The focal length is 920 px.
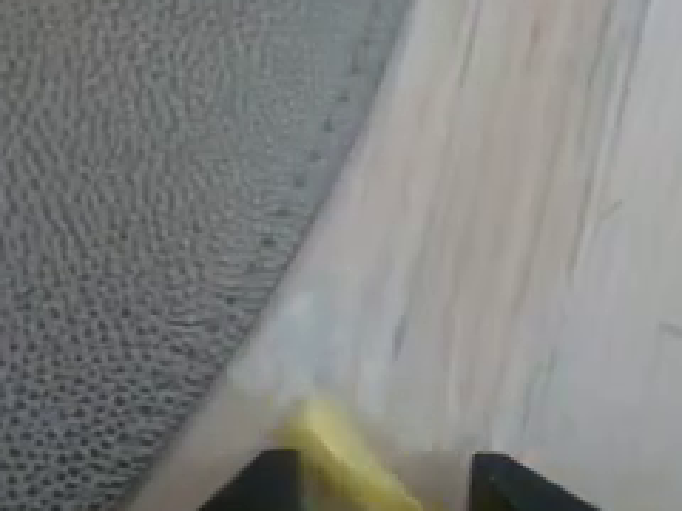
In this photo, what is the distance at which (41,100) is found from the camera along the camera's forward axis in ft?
0.369

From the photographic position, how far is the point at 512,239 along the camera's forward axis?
125 mm

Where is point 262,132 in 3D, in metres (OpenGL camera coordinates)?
(-0.010, 0.015, -0.119)

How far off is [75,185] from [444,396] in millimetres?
53

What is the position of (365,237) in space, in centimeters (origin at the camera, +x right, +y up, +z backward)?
(0.3, 0.2, -12.0)

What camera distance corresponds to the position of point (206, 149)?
4.60 inches

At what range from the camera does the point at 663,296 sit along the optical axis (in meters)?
0.130

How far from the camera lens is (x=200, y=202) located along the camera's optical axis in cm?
11.5

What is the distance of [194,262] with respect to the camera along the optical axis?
114 mm

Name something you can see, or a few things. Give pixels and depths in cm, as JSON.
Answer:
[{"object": "thin yellow utensil", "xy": [367, 498], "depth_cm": 10.9}]

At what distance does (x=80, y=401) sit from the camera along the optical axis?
108mm

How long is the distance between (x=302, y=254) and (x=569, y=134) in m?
0.042

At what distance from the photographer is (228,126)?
0.387ft

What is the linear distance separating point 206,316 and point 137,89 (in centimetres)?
2.9

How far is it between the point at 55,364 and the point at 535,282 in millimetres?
63
